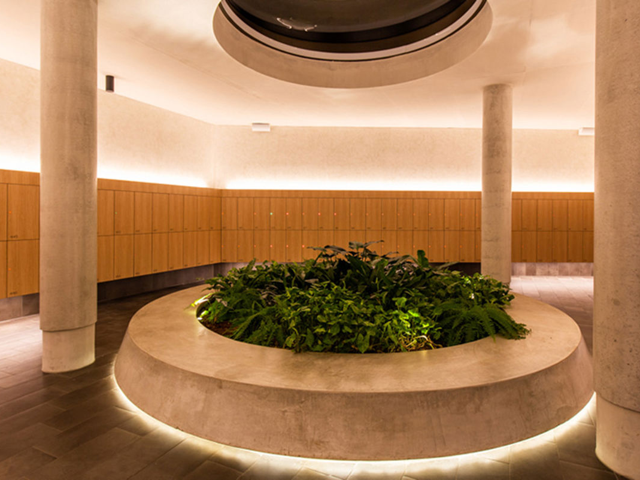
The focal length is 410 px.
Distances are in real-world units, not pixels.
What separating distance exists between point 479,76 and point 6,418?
807 centimetres

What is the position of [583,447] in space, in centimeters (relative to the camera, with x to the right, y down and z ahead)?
(184, 145, 284)

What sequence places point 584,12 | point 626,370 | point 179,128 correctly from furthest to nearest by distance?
point 179,128 > point 584,12 > point 626,370

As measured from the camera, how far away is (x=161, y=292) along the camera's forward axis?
9.46 m

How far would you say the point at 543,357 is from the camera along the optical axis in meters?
3.32

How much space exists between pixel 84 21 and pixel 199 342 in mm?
3633

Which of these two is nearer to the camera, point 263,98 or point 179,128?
point 263,98

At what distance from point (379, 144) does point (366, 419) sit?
33.6 feet

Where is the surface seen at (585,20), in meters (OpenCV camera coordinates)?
(3.50, -2.89, 5.36)

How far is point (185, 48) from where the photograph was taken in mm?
6383

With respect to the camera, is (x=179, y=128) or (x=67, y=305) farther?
(x=179, y=128)

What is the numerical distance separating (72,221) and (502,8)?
223 inches

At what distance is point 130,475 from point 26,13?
229 inches

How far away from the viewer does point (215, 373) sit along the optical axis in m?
3.04

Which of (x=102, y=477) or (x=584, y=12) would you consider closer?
(x=102, y=477)

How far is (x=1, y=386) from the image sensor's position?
13.3 feet

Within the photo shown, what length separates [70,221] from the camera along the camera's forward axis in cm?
437

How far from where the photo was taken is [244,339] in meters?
4.07

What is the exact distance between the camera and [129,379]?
3.71 m

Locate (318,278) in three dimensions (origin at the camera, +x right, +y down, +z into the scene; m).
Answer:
(-0.02, 0.48, 5.15)

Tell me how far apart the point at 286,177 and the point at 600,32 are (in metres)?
9.90

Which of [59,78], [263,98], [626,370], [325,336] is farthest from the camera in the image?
[263,98]

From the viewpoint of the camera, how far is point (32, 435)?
313 cm
